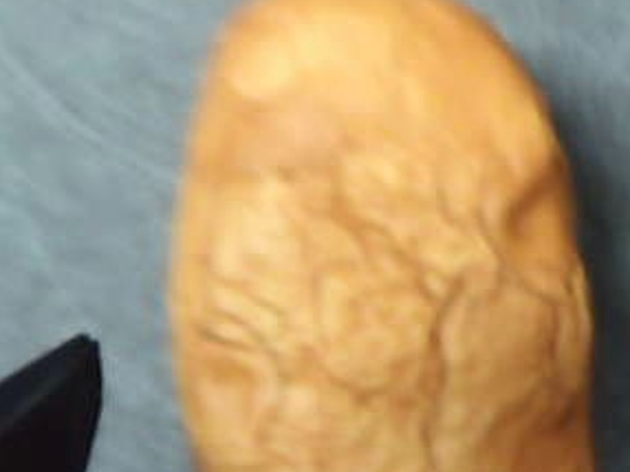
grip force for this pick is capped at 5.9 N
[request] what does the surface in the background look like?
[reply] plain blue-grey, with faint pale streaks
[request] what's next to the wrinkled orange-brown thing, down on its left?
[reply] a dark pointed tip, probably the gripper's
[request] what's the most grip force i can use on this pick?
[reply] you can use up to 5.9 N of grip force.
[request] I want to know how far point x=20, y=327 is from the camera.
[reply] 165 mm
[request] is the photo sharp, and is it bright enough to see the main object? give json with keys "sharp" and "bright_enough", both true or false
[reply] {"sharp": false, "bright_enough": true}
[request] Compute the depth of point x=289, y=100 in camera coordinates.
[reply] 117 mm
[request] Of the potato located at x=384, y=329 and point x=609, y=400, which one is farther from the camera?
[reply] point x=609, y=400
